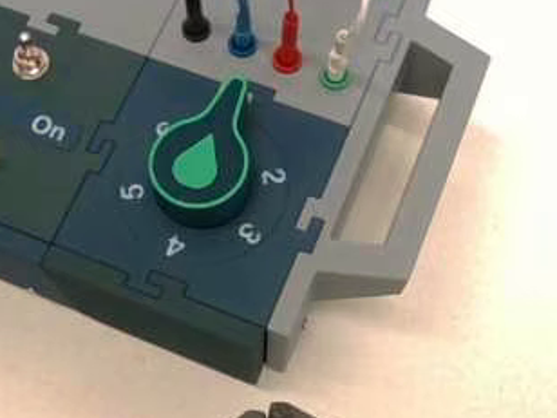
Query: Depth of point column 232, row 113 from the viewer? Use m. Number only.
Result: 0.338
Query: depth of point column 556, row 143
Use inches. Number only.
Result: 18.0
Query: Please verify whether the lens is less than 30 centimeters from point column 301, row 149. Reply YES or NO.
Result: NO
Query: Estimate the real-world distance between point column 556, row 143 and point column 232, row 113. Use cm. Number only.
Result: 21.5
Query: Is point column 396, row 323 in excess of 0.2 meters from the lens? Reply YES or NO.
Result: YES
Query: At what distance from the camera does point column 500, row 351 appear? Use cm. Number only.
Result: 40.9
